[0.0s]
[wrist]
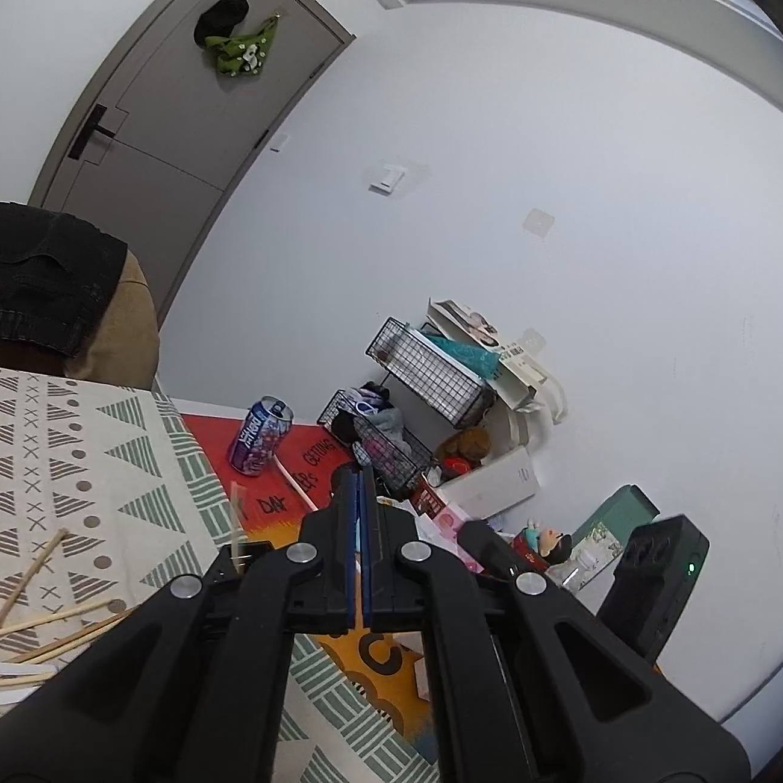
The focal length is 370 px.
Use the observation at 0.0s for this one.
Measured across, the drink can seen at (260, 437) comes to 5.7 cm.
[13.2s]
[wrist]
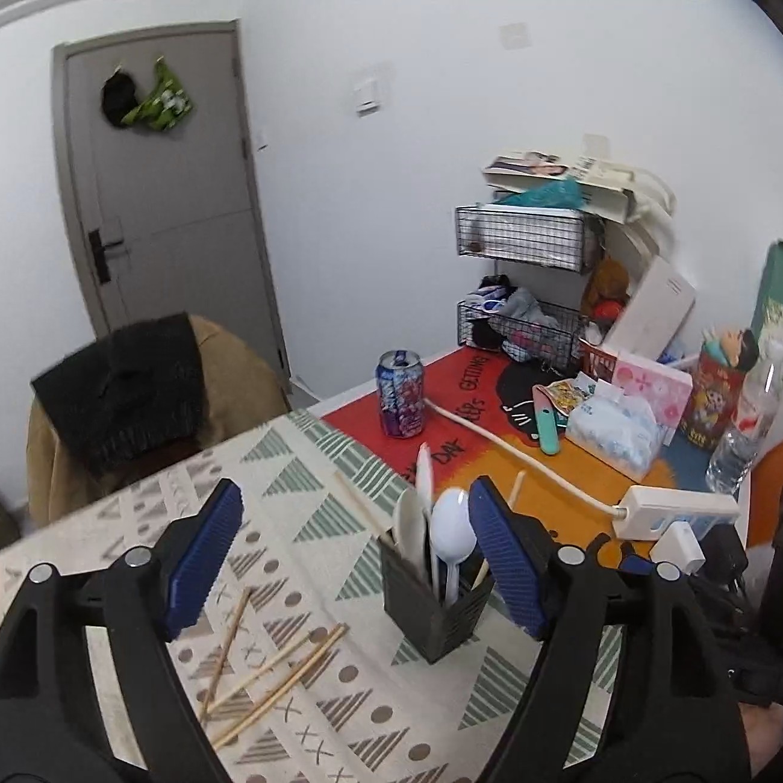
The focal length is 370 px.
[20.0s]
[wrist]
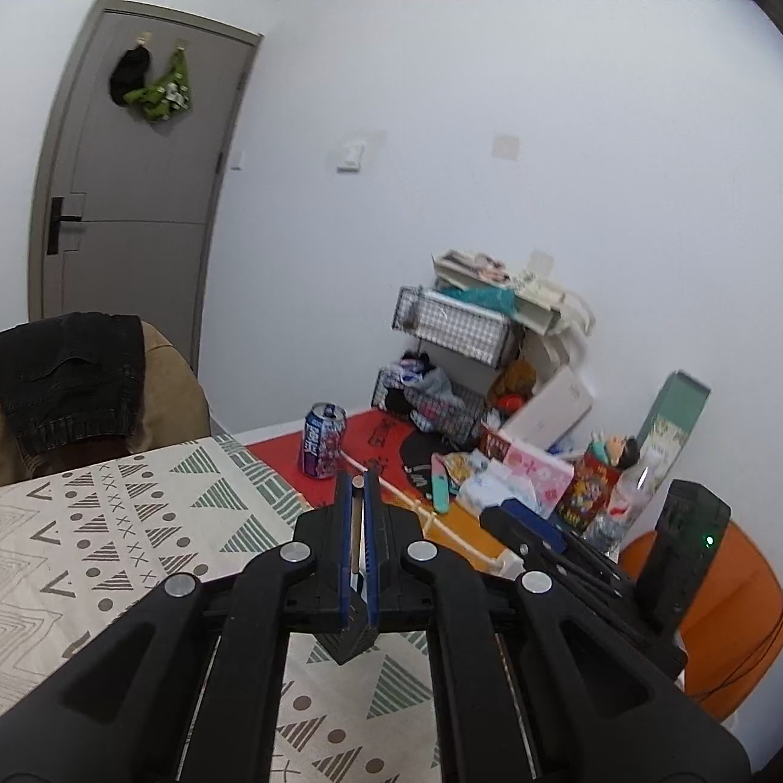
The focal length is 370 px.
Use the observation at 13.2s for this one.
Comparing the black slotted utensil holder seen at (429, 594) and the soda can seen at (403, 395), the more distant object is the soda can.
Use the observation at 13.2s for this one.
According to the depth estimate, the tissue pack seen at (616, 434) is 39.1 cm from the camera.
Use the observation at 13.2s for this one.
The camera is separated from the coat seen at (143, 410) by 51.3 cm.
